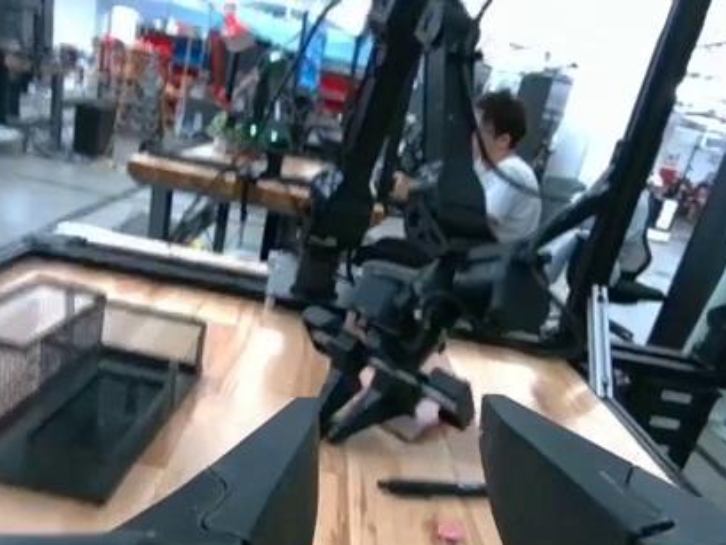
Q: In its own camera frame, must the tool tip rise or drop to point straight at the black pen near (398, 487)?
a) down b) up
A: a
Q: How far away along the pointing direction is the black pen near (398, 487) from the gripper fingertips?
a) 27.5 cm b) 58.5 cm
A: a
